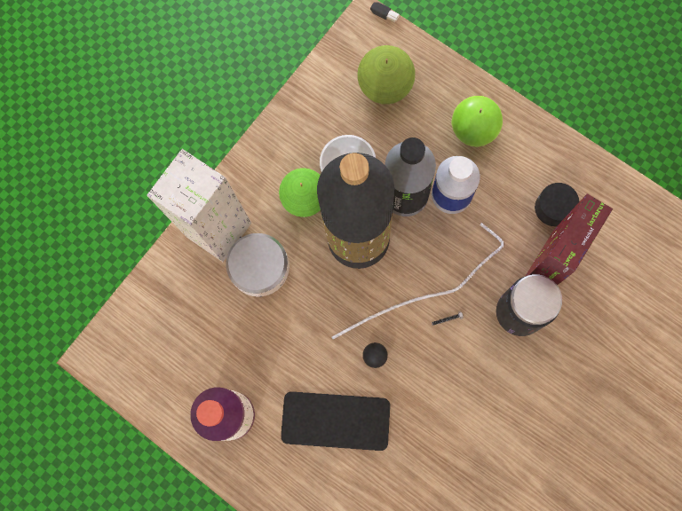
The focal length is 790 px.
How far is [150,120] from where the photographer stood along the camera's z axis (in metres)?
1.885

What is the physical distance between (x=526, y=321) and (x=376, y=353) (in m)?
0.202

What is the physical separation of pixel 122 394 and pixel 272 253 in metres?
0.282

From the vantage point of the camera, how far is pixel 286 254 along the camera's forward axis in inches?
42.81

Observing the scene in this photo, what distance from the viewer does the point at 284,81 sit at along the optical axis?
1.895m

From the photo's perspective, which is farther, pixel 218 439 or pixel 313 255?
pixel 313 255

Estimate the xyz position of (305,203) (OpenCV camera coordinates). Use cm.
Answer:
(-4.9, -7.1, 107.5)

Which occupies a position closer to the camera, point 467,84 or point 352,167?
point 352,167

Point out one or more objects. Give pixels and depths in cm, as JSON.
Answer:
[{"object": "ball", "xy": [375, 355], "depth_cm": 104.9}, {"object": "can", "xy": [257, 264], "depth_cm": 108.0}, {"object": "plug", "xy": [384, 11], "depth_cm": 118.1}]

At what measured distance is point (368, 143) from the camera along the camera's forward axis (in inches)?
44.34

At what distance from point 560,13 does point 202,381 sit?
4.369ft

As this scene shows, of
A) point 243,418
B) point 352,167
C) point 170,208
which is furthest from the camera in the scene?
point 243,418

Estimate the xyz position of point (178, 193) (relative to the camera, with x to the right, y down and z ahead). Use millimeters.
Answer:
(-190, -72, 924)

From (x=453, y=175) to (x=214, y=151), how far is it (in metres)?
0.970

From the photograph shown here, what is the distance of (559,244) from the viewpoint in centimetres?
92.7

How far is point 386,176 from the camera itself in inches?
34.62

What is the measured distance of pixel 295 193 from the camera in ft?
3.520

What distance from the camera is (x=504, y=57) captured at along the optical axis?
188.7 cm
